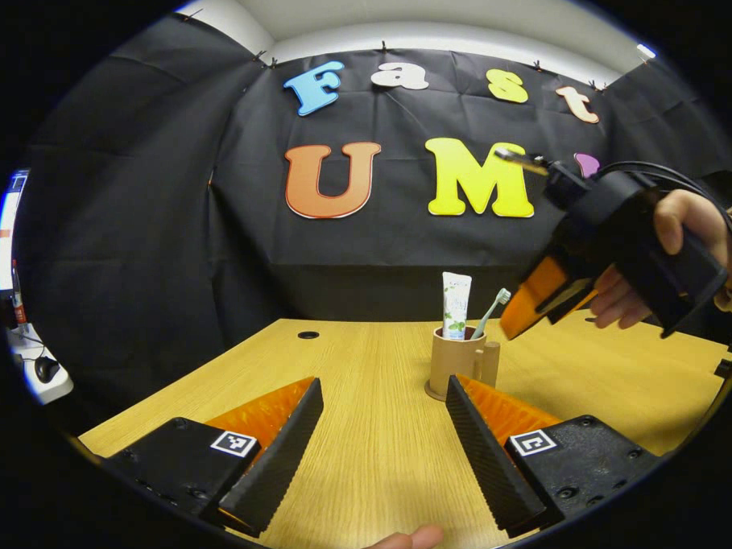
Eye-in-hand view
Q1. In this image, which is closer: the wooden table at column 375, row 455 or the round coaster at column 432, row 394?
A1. the wooden table

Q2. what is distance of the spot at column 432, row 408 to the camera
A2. 32.6 cm

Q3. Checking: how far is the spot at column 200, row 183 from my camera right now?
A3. 64.8 cm

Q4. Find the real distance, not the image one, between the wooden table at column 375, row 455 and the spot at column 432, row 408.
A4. 12.9 cm

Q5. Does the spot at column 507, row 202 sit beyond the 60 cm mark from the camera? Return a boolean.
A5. true

